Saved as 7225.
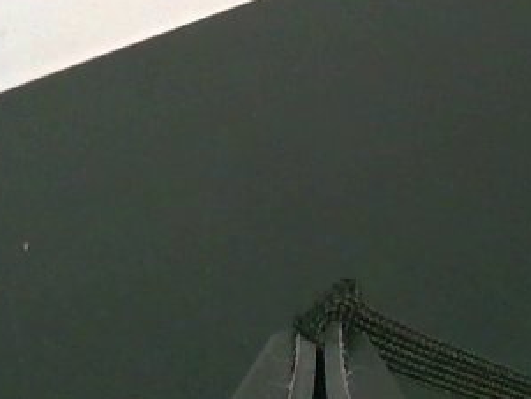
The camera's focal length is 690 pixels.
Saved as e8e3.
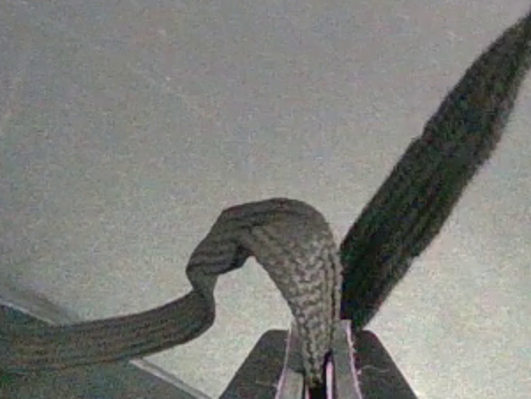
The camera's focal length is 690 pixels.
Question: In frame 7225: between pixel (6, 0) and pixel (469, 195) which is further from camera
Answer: Pixel (6, 0)

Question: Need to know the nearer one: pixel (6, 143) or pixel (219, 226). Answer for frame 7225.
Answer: Pixel (219, 226)

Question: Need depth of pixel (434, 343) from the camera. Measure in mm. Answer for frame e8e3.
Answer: 260 mm

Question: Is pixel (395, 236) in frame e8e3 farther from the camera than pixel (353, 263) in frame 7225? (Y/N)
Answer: N

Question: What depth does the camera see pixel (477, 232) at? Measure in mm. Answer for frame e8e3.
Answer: 284 mm

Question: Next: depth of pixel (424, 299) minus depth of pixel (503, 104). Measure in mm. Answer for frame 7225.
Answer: -91 mm

